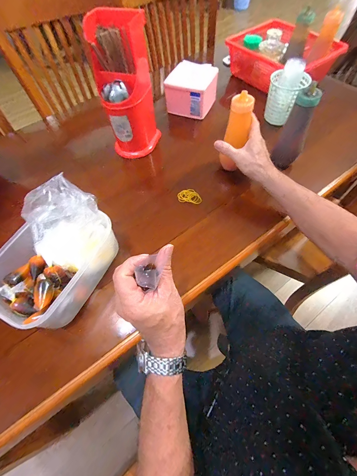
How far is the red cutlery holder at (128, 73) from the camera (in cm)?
54.6
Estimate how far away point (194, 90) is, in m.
0.636
